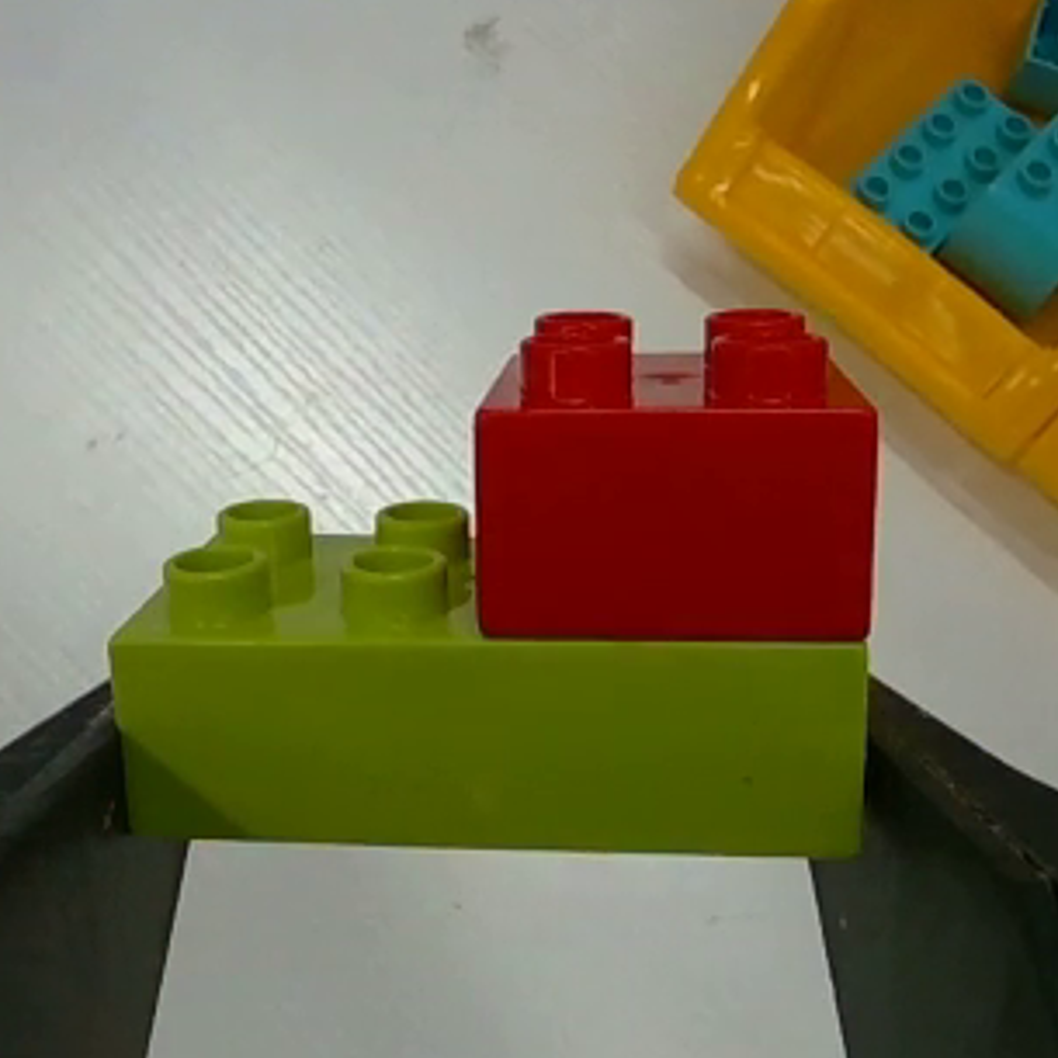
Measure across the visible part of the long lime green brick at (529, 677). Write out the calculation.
True span ≈ 6.3 cm
Edge pixels: (112, 665), (864, 688)
Span in the image = √((864 - 112)² + (688 - 665)²) = 752 px
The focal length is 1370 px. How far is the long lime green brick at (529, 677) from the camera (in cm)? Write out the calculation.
Distance = focal length × true span / span in the image = 1370 × 6.3 / 752 = 11.5 cm
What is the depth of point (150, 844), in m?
0.127
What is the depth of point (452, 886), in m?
0.335
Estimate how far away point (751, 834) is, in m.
0.115
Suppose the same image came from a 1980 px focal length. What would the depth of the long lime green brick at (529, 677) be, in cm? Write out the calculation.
Distance = focal length × true span / span in the image = 1980 × 6.3 / 752 = 16.6 cm
